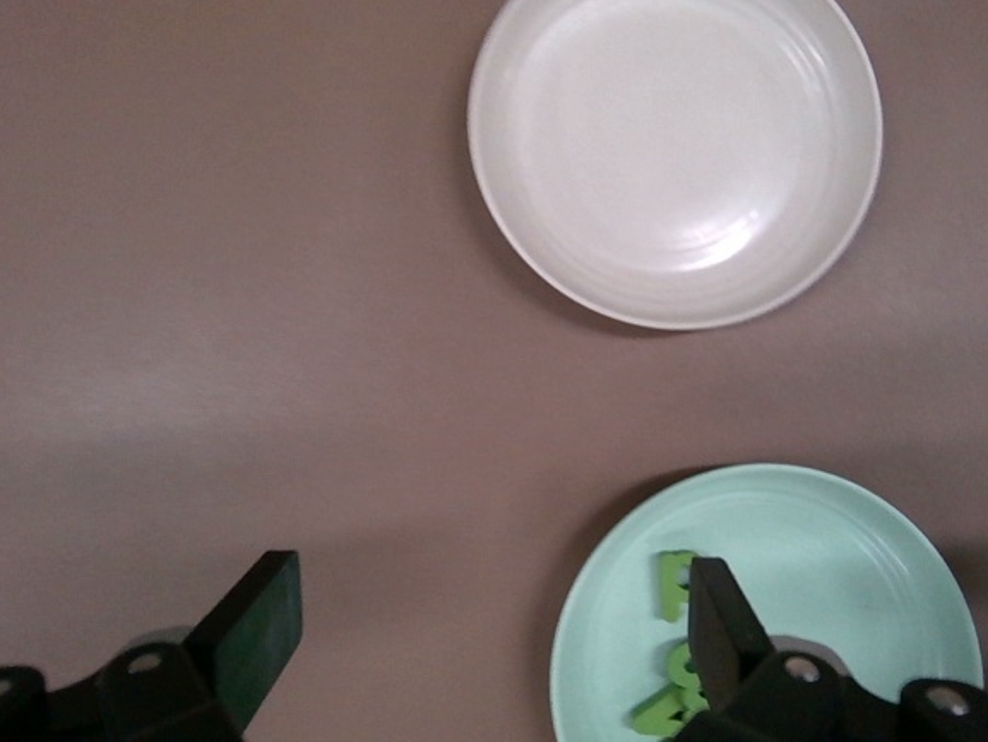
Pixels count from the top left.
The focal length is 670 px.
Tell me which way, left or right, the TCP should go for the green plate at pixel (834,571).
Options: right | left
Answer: right
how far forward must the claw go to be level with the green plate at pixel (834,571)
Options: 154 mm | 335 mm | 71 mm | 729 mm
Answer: 154 mm
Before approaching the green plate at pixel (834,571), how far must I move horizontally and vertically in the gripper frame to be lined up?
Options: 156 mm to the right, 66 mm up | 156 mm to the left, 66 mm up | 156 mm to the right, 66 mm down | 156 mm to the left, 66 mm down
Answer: 156 mm to the right, 66 mm down
